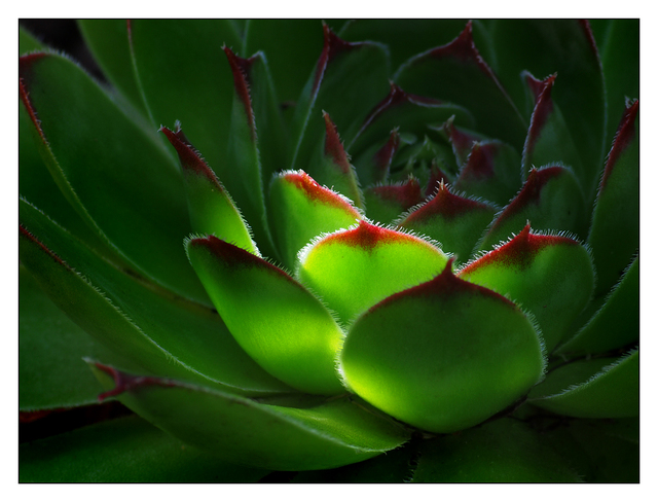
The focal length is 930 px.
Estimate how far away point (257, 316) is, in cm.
7.0
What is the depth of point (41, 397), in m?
0.08
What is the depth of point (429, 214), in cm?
7.1
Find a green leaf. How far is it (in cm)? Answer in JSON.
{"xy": [255, 425], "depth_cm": 5.8}
